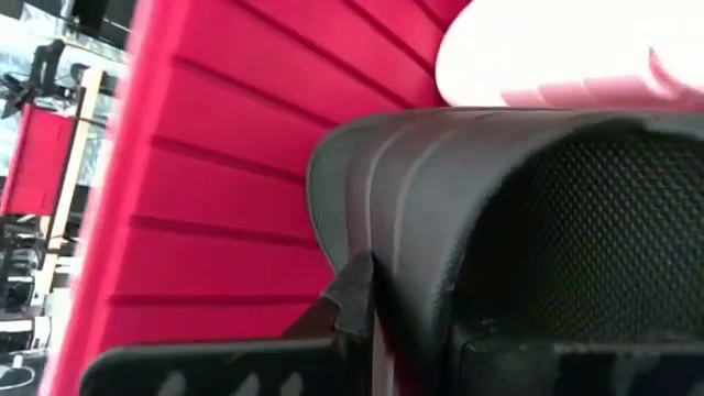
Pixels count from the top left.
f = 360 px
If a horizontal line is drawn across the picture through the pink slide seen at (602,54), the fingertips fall below it.
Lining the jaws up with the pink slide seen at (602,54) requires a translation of 3.7 inches to the right and 2.5 inches up.
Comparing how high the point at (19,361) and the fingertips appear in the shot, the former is lower.
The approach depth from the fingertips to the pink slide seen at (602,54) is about 2.6 inches.
